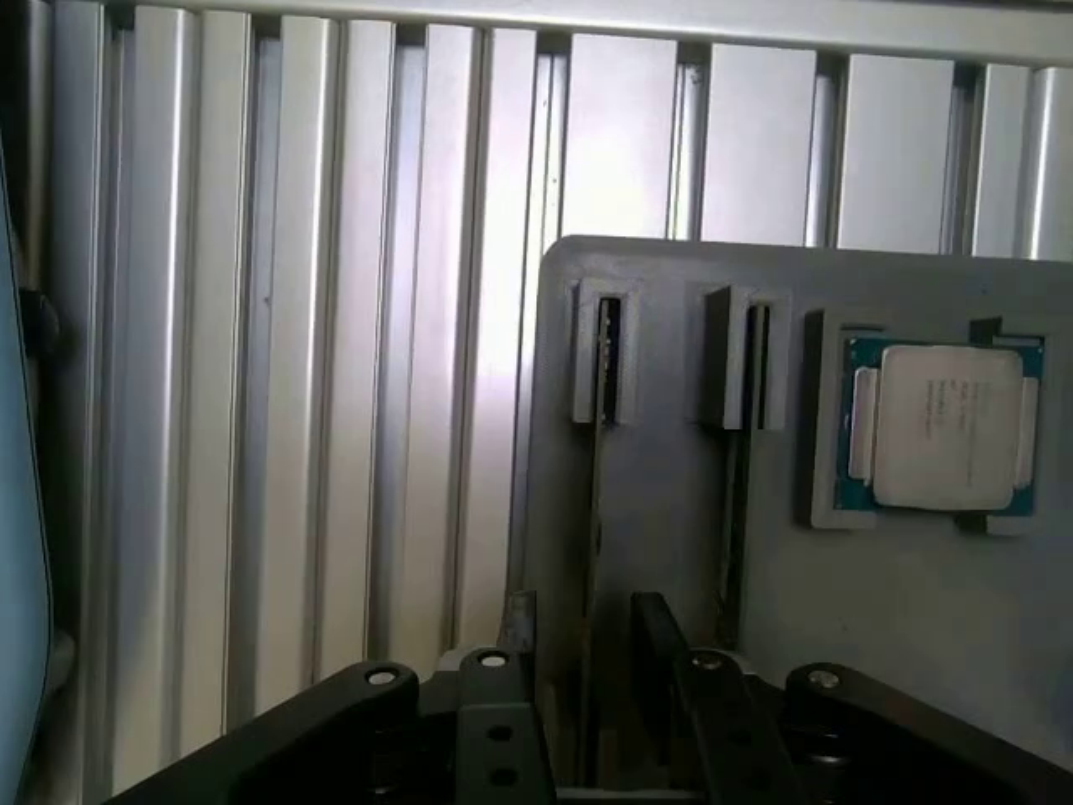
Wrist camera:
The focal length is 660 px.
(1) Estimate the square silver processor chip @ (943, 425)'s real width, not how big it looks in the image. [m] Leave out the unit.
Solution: 0.040
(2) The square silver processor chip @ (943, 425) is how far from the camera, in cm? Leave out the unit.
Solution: 16.9
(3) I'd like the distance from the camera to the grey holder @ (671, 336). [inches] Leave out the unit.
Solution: 7.1
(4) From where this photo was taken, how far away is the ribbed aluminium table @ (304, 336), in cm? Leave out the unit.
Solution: 18.8
